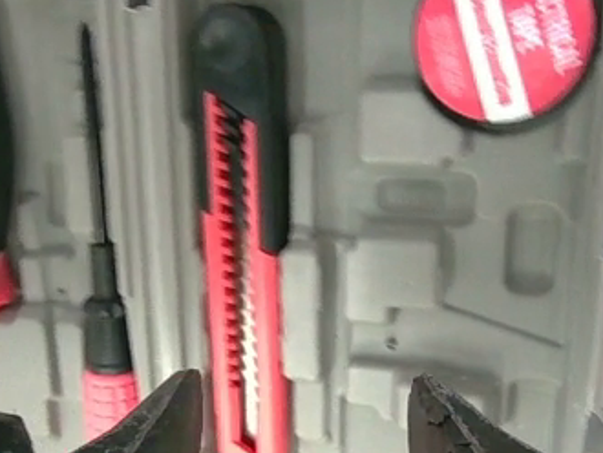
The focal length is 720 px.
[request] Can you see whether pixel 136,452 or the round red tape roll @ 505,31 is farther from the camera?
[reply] round red tape roll @ 505,31
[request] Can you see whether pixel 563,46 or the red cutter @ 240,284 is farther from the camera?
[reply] red cutter @ 240,284
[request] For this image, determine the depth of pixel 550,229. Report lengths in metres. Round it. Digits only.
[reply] 0.19
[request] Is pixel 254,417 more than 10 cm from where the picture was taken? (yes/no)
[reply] yes
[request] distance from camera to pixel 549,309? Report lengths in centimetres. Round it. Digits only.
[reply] 20
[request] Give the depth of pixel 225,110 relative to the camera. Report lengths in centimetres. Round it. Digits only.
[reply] 21
